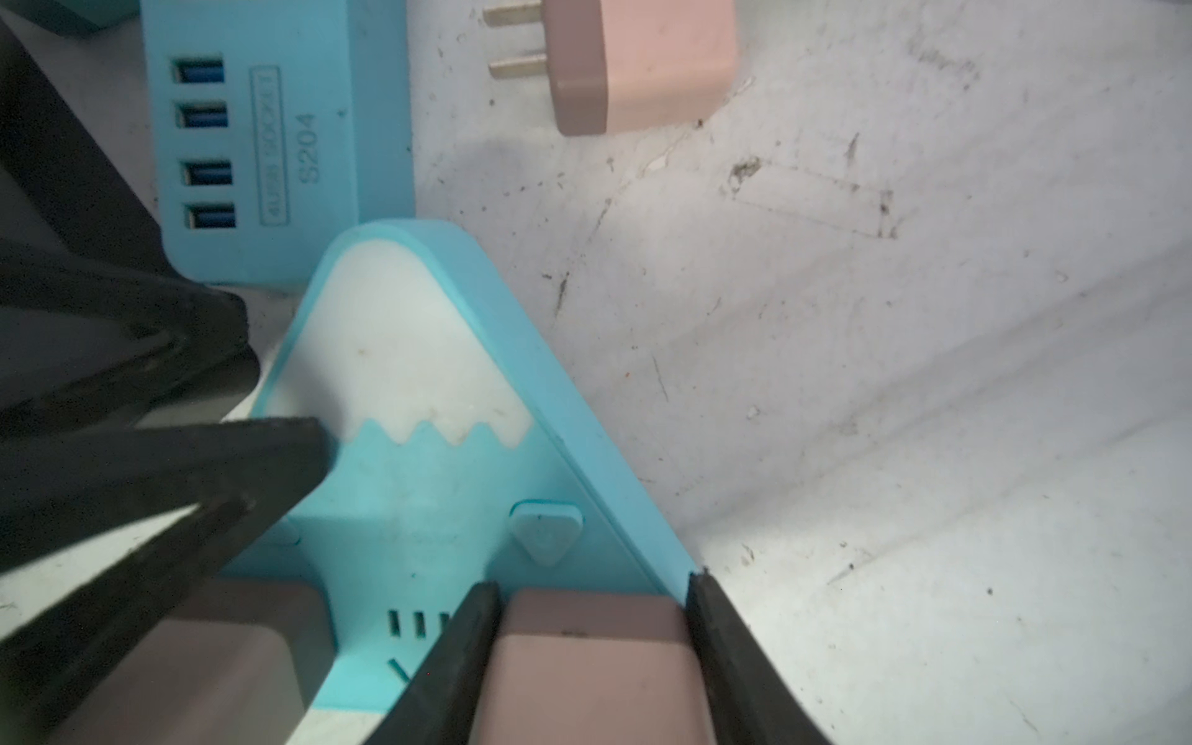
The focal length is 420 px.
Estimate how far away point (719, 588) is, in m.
0.086
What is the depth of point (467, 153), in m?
0.127
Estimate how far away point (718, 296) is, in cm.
12.8
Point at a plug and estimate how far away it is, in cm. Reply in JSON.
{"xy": [639, 60], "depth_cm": 9.8}
